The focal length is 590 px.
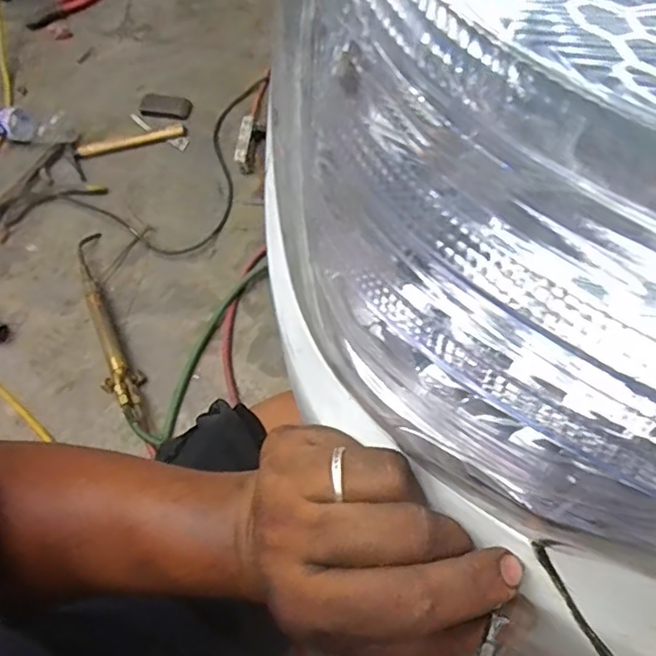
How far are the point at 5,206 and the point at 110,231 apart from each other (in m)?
0.22

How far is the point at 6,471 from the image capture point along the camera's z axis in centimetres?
33.7

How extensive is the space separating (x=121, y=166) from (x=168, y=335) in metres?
0.39

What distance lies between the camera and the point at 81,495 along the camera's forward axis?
322mm

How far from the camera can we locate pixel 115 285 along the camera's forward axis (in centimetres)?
106.7

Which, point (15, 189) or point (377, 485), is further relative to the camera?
point (15, 189)

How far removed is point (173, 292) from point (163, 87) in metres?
0.56

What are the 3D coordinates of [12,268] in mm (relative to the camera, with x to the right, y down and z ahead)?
(-551, -102, 1101)

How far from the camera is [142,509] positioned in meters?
0.31

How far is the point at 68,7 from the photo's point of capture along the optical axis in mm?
1425

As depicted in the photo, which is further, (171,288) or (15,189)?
(15,189)

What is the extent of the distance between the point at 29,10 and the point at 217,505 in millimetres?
1457

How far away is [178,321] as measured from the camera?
3.402ft

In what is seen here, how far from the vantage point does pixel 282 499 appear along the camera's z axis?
0.22 m

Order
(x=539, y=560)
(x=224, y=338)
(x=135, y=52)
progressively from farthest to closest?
(x=135, y=52)
(x=224, y=338)
(x=539, y=560)

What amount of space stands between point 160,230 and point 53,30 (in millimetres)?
648

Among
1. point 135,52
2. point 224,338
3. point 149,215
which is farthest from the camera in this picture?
point 135,52

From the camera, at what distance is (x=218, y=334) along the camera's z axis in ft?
3.35

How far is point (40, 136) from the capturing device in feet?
4.03

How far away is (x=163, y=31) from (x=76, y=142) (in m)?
0.34

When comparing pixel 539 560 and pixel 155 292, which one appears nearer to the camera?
pixel 539 560

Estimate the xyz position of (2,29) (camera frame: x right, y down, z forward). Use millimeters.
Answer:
(-687, -631, 1353)

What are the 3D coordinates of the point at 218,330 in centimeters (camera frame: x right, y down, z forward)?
(-18.1, 0.7, 102.2)
